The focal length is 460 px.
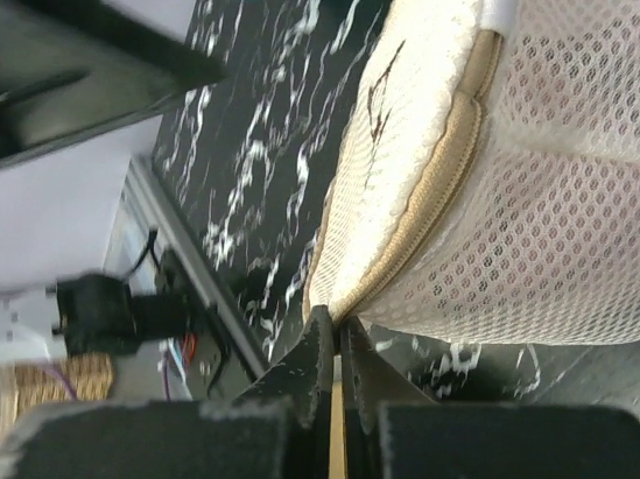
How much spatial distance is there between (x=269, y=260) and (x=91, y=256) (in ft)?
1.73

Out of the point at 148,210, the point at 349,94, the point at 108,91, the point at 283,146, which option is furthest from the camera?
the point at 148,210

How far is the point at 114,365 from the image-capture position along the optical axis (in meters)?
0.81

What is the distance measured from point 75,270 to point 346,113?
67.6 cm

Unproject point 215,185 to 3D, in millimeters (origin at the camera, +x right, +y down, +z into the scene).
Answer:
(-123, -62, 546)

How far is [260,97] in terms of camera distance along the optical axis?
0.48 meters

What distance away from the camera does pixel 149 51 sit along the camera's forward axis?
0.26m

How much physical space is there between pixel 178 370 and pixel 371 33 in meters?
0.47

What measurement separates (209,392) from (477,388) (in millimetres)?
360

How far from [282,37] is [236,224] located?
0.20m

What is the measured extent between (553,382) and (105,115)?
0.26m

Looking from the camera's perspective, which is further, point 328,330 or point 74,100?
point 74,100

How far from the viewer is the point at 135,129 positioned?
730mm

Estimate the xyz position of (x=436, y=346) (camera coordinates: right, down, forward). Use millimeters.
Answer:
(80, 74, 307)

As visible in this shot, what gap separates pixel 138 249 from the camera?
725 millimetres

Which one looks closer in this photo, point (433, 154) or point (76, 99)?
point (433, 154)

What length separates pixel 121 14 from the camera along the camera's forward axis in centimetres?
26.5

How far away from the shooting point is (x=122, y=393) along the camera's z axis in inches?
30.74

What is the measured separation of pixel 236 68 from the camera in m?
0.52

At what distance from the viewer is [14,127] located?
7.72 inches

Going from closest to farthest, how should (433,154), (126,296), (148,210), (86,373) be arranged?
1. (433,154)
2. (126,296)
3. (148,210)
4. (86,373)

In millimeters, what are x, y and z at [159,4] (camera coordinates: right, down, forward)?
(-213, -312, 627)

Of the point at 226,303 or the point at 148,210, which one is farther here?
the point at 148,210
